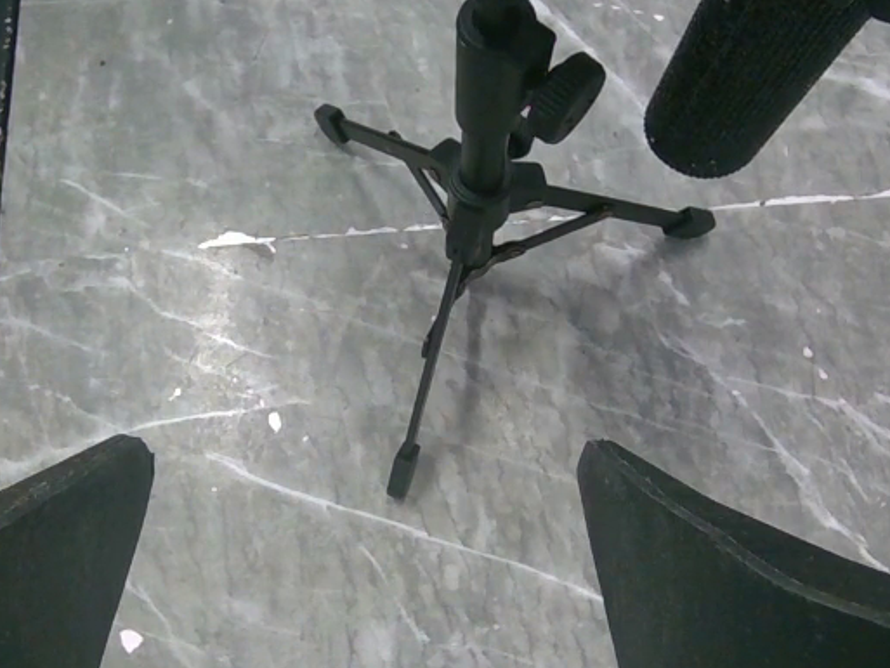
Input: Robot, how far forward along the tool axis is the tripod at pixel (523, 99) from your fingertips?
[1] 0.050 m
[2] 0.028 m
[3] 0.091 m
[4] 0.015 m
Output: 3
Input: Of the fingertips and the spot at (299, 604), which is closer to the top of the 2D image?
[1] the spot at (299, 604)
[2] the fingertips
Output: 2
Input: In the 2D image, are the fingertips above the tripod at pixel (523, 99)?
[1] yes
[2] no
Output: 2
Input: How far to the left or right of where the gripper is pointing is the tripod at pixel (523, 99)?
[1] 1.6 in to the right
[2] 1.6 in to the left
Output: 1
